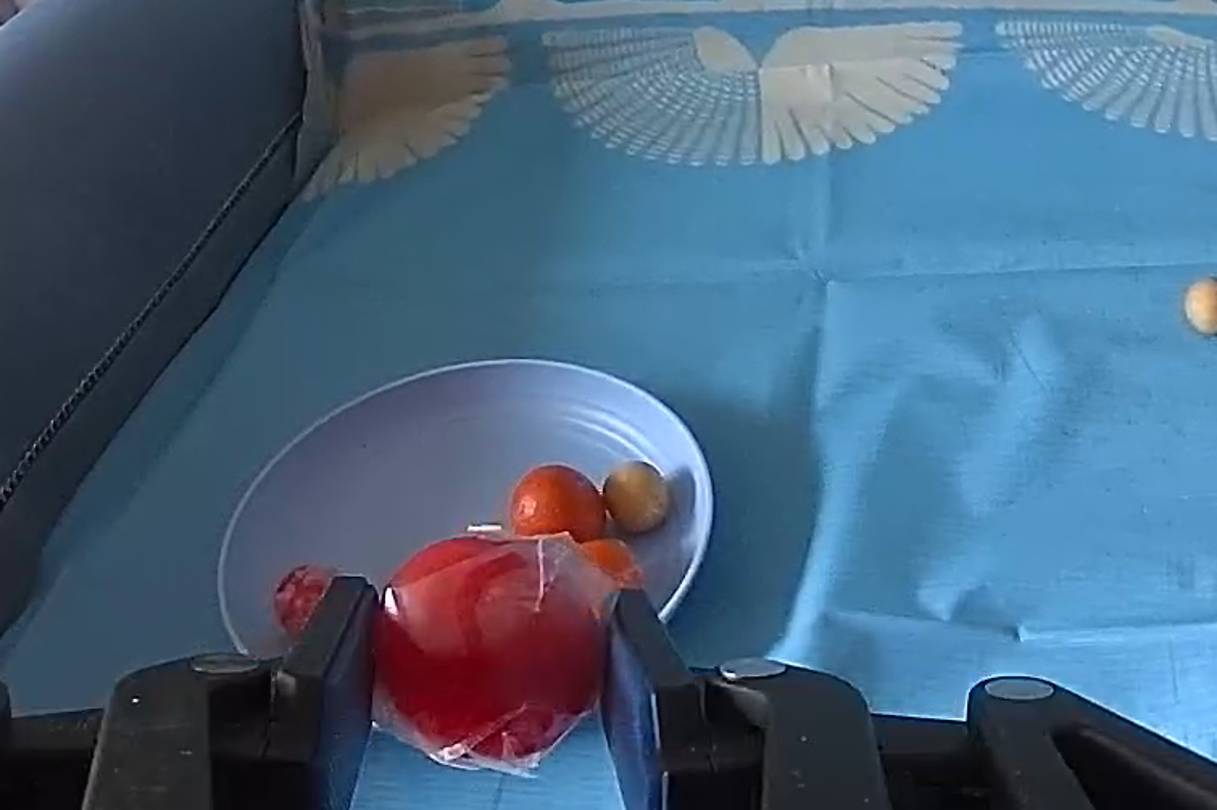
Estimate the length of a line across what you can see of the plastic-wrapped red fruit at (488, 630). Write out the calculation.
Actual span ≈ 2.5 cm
Opposite edges: (486, 763), (491, 538)
Span in pixels = √((491 − 486)² + (763 − 538)²) = 225 px
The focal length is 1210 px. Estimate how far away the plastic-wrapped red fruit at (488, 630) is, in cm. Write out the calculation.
Distance = focal length × actual span / span in pixels = 1210 × 2.5 / 225 = 13.4 cm
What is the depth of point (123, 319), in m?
0.60
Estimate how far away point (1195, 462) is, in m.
0.41
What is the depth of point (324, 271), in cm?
66.3
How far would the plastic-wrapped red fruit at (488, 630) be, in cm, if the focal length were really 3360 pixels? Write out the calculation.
Distance = focal length × actual span / span in pixels = 3360 × 2.5 / 225 = 37.3 cm
